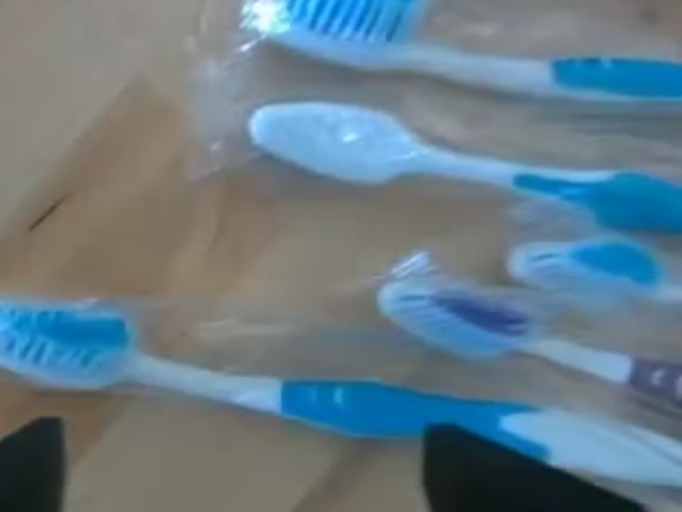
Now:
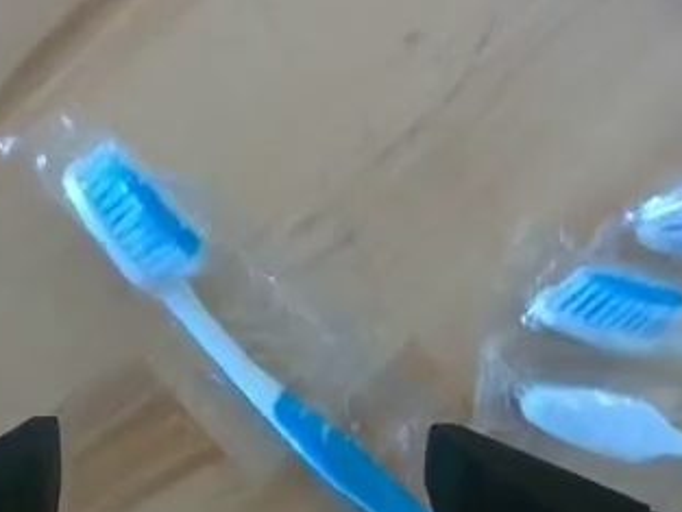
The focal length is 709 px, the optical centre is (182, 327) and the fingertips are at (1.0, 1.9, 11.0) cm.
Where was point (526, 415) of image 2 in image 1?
[255, 138]
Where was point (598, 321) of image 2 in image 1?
[327, 23]
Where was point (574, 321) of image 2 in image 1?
[298, 27]
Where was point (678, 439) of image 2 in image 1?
[421, 156]
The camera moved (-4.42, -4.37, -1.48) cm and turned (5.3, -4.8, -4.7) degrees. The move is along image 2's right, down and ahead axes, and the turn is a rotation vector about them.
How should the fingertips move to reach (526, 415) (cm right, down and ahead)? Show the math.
Match in image 1: (255, 138)
Lens distortion: small
Corrected for the turn = (255, 138) rotated by (-5.3, 4.8, 4.7) degrees = (326, 214)
Parallax in y = 214 - 415 = -201 px
Pixels from centre = 214 - 327 = -113 px
Depth = (focal length * move down - pixels from centre * move ahead) / parallax = (709 * (-4.37) - (-113) * (-1.48)) / (-201) = (-3098.33 - 167.24) / (-201) = -3265.57 / (-201) = 16.2 cm
Right of the camera = (x - centre x) * depth / focal length = (526 - 182) * 16.2 / 709 = 7.9 cm
Down from the camera = (y - centre y) * depth / focal length = (415 - 327) * 16.2 / 709 = 2.0 cm
From the fingertips = (right, down, depth) - fingertips = (7.9, 2.0, 16.2) - (1.0, 1.9, 11.0) = (6.9, 0.1, 5.2) cm
If I closed now, would that point be between the fingertips? no
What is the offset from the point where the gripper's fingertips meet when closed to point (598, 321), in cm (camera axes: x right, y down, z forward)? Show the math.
Match in image 1: (327, 23)
Lens distortion: small
Corrected for the turn = (327, 23) rotated by (-5.3, 4.8, 4.7) degrees = (406, 107)
Parallax in y = 107 - 321 = -214 px
Pixels from centre = 107 - 327 = -220 px
Depth = (focal length * move down - pixels from centre * move ahead) / parallax = (709 * (-4.37) - (-220) * (-1.48)) / (-214) = (-3098.33 - 325.6) / (-214) = -3423.93 / (-214) = 16.0 cm
Right of the camera = (x - centre x) * depth / focal length = (598 - 182) * 16.0 / 709 = 9.4 cm
Down from the camera = (y - centre y) * depth / focal length = (321 - 327) * 16.0 / 709 = -0.1 cm
From the fingertips = (right, down, depth) - fingertips = (9.4, -0.1, 16.0) - (1.0, 1.9, 11.0) = (8.4, -2.0, 5.0) cm
If I closed now, would that point be between the fingertips? no
